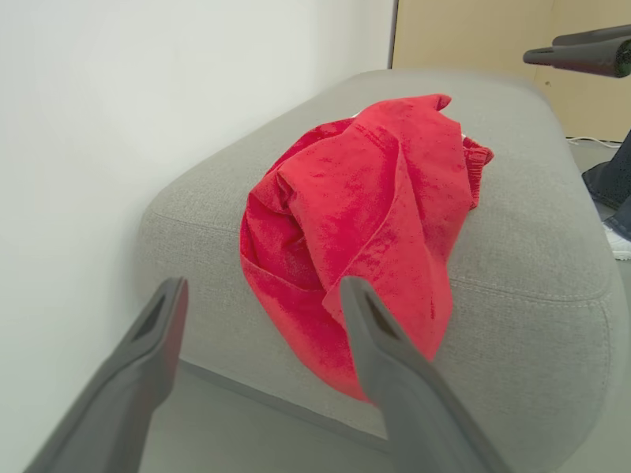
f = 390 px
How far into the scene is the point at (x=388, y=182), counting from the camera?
Roughly 33 cm
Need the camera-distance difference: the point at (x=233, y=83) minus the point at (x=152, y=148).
Roughly 14 cm
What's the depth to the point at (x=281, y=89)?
Roughly 85 cm
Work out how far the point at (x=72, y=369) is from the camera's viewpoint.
Roughly 49 cm
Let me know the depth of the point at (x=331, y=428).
Roughly 57 cm
